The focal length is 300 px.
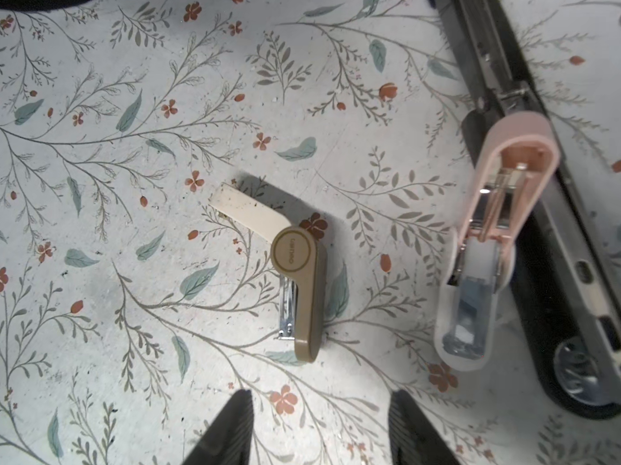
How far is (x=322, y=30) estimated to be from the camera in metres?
0.213

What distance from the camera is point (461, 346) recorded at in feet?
0.478

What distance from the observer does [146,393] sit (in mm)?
195

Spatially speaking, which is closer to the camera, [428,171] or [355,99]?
[428,171]

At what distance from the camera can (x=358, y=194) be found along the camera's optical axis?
0.184m

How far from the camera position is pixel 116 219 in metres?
0.227

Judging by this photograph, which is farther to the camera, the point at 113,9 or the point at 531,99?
the point at 113,9

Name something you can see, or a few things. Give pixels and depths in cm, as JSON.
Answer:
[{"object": "small beige stapler", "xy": [279, 257], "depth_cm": 16.1}, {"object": "black stapler", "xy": [559, 252], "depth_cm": 12.6}, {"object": "pink stapler", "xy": [493, 252], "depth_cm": 13.7}]

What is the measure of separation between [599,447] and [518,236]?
0.096 metres

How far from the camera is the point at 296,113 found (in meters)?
0.206

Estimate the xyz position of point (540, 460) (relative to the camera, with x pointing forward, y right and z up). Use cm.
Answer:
(13.7, 10.9, -10.1)

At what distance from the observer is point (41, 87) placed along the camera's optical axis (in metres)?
0.275

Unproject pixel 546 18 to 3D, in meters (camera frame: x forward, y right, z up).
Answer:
(0.174, 0.141, 0.119)

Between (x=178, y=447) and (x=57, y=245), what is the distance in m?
0.168

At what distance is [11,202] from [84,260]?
0.315ft

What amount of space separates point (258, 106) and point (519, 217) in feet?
0.567

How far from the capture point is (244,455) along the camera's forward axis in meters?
0.083

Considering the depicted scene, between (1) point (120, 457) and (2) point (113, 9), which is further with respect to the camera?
(2) point (113, 9)
